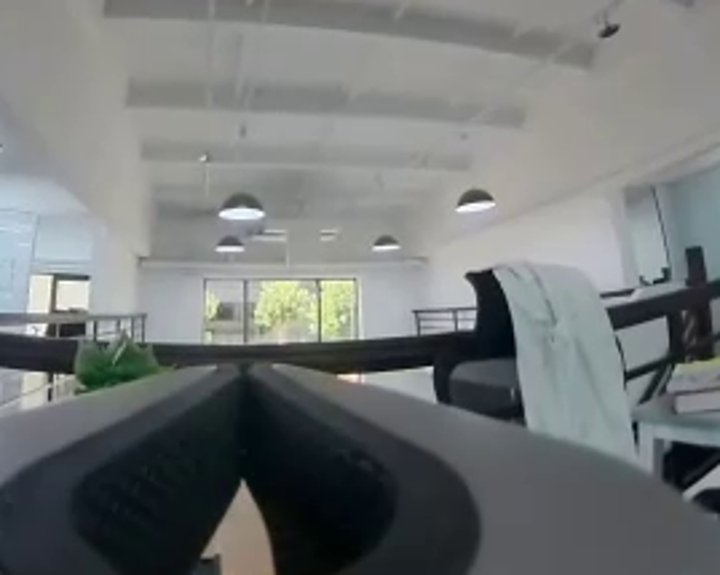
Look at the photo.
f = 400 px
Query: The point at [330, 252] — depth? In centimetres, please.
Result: Close to 715.3 cm.
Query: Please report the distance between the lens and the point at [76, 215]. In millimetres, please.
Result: 4622 mm.
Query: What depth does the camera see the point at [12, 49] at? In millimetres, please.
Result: 1306 mm.
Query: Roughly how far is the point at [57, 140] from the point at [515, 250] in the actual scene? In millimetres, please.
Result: Roughly 5998 mm.
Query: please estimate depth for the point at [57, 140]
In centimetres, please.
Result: Close to 216.9 cm.
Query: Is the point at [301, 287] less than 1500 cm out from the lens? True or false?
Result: True.
